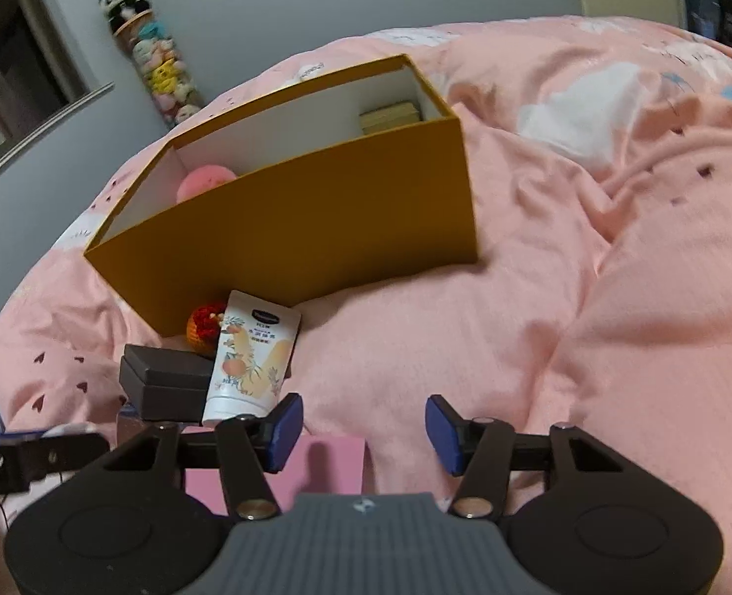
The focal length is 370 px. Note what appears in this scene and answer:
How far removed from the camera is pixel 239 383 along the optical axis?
0.20m

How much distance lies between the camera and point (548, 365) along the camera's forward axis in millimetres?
175

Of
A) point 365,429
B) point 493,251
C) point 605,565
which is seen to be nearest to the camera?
point 605,565

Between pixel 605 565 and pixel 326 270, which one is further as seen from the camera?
pixel 326 270

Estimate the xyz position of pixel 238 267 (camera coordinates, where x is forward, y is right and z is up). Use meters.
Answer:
(0.272, -0.098, 0.024)

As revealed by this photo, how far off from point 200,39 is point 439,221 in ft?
7.31

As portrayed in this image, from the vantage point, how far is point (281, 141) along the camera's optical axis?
40.4 cm

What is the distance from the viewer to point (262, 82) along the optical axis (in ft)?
2.69

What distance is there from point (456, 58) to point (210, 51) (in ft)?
6.50

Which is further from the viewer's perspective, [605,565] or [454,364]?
[454,364]

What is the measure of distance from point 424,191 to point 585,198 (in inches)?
5.33

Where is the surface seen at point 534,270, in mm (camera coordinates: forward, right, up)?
(214, 106, 18)

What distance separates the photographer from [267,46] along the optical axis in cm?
168.4

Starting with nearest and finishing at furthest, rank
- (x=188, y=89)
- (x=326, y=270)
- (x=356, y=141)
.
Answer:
(x=356, y=141)
(x=326, y=270)
(x=188, y=89)

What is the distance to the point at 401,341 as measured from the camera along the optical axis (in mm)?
210

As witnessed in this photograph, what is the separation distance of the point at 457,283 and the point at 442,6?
200.7 cm

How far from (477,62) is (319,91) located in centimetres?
20.0

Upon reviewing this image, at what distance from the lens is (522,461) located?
80mm

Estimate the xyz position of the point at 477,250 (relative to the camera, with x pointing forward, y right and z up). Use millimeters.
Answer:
(255, 80, 34)

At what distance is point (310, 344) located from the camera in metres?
0.24

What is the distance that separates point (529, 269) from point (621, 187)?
0.12 metres

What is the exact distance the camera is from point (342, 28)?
5.285 feet
